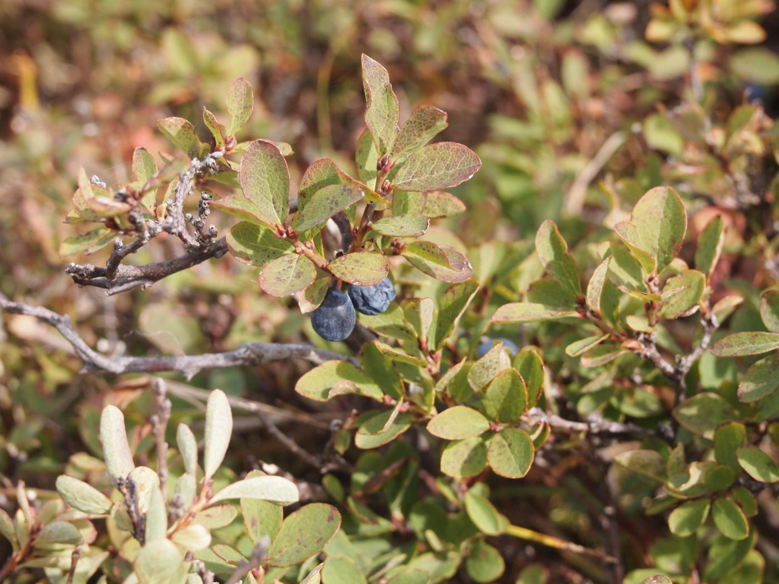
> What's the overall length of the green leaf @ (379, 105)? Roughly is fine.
~2 centimetres
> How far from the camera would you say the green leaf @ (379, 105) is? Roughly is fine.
~18 centimetres
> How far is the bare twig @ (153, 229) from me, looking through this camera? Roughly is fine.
~18 centimetres
